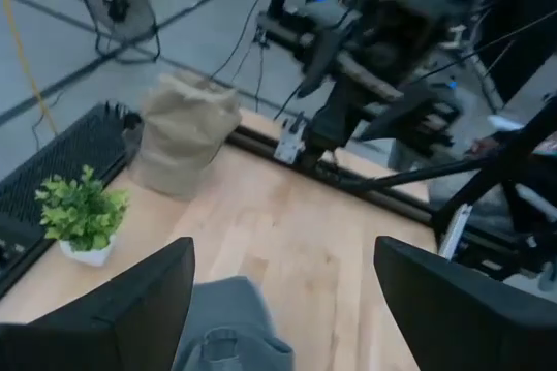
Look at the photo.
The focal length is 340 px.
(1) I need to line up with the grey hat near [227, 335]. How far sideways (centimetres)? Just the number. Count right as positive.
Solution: -4.4
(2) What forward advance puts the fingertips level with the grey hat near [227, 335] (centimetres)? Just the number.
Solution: 29.9
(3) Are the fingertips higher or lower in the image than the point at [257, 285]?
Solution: higher
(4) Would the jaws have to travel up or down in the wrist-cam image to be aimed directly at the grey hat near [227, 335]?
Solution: down
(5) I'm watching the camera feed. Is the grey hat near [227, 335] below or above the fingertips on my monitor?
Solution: below
